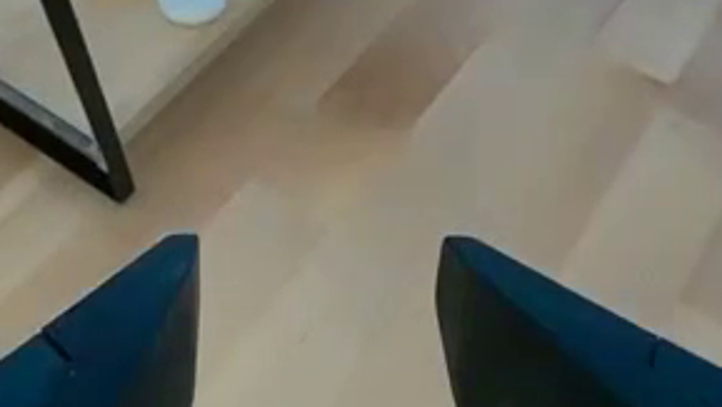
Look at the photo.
(1) Using depth, how far is the spot at <535, 3> from the spot at <460, 270>? Use inches. Roughly is fine.
Solution: 16in.
(2) Find the real distance, not the image one, between the spot at <505, 308> and the spot at <683, 68>. Use inches. Roughly is fine.
Solution: 16in.
(3) Could you work out the distance between the spot at <33, 385> and the spot at <228, 208>? Use inches. Roughly is fine.
Solution: 12in.
(4) Depth check: is the spot at <228, 208> in front of the spot at <683, 68> from the camera's point of view?
Solution: Yes.
(5) Estimate the camera's range to the spot at <535, 3>. Use inches. Roughly is fine.
Solution: 18in.
(6) Distance of the spot at <460, 270> from camera < 2in?
Solution: No.
(7) From the camera, how far is the spot at <658, 166>? Use inches. Roughly is fine.
Solution: 16in.
(8) Answer this for the image: the spot at <33, 385> closer to the camera than the spot at <505, 308>?
Solution: Yes.
